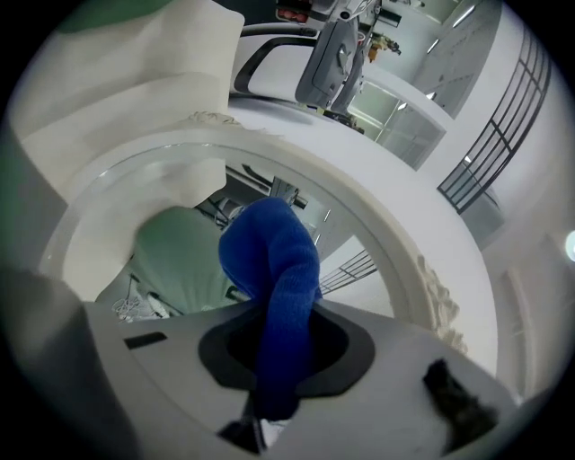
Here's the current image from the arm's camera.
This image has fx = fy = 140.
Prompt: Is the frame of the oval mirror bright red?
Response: No, it's whitish.

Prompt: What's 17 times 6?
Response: 102

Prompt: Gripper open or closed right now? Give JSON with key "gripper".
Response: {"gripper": "closed"}

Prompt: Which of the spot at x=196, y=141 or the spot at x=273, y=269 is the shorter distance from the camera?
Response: the spot at x=273, y=269

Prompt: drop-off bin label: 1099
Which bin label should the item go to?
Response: 1099

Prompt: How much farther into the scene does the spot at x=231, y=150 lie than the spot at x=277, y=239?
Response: approximately 5.5in

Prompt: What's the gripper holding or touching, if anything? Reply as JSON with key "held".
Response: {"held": "blue cloth-like item"}

